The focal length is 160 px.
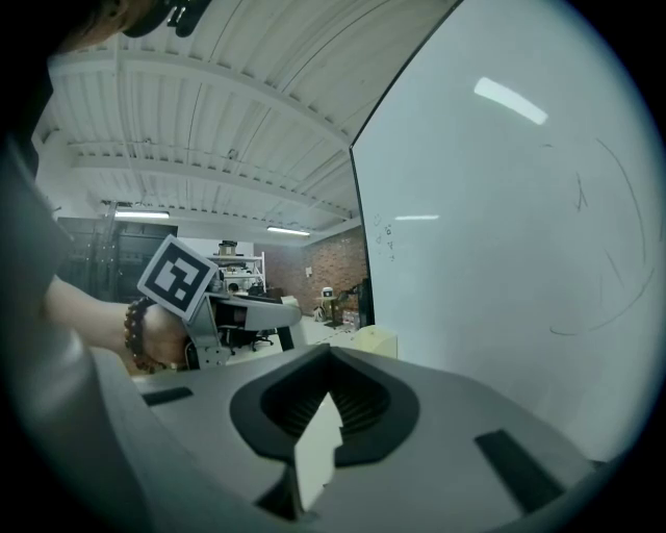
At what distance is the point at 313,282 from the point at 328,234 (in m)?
1.427

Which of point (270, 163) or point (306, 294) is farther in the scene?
point (306, 294)

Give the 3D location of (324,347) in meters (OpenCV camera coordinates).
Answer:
(-0.006, 0.056, 0.099)

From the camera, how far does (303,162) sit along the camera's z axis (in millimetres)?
2101

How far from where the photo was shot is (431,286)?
30.5cm

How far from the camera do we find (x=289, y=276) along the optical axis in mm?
5015

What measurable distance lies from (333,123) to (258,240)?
3552 millimetres

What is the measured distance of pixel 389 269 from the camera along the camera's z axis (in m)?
0.435

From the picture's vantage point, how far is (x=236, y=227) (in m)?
3.678

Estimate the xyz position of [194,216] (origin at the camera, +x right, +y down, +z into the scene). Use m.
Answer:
(-3.132, -1.106, 2.762)

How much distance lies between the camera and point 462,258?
0.774ft

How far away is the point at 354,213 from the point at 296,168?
6.727ft

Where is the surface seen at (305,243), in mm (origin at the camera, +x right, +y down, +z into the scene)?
(-858, -677, 4732)

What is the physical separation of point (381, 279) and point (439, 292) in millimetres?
203

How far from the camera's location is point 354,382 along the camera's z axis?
2.98 inches

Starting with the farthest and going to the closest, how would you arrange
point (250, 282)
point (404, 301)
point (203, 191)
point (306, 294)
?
point (306, 294)
point (250, 282)
point (203, 191)
point (404, 301)

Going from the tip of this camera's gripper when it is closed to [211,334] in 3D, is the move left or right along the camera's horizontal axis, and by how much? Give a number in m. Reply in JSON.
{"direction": "left", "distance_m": 0.120}

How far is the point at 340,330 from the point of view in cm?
335.6

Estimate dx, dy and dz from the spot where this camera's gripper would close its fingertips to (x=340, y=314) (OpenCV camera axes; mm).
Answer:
(184, 1148, 3575)

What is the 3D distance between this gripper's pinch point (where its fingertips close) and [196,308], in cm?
13.1

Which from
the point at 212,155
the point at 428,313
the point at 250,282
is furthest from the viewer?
the point at 250,282

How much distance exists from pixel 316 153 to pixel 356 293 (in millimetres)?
2784

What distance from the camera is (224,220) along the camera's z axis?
3244 mm

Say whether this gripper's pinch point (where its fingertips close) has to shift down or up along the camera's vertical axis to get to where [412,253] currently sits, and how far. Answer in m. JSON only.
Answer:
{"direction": "up", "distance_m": 0.081}

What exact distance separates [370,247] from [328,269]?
12.222 feet

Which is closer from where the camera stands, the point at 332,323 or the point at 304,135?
the point at 304,135

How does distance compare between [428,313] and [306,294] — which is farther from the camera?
[306,294]
